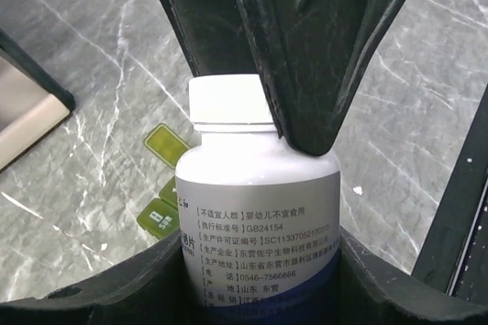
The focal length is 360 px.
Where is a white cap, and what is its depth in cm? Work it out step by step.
Position in the image: (221, 98)
Edge pixels: (231, 75), (231, 123)
Apparent size = 123 - 75 = 48 px
Real size ≈ 1.2 cm
Depth = focal length × real size / apparent size = 360 × 1.2 / 48 = 9.0 cm
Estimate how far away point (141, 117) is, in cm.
40.2
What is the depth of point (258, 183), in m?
0.087
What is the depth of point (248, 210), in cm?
8.9
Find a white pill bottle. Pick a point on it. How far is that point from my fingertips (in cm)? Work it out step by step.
Where the fingertips would meet: pixel (267, 230), depth ≈ 14.9 cm
White pill bottle: pixel (260, 201), depth ≈ 8.8 cm
Forward = object depth - fingertip depth = 8.8 - 14.9 = -6.1 cm
Right of the fingertips ≈ 0.0 cm
Down from the fingertips ≈ -1.4 cm
Distance = √(forward² + right² + down²) = √((-6.1)² + 0.0² + (-1.4)²) = 6.3 cm
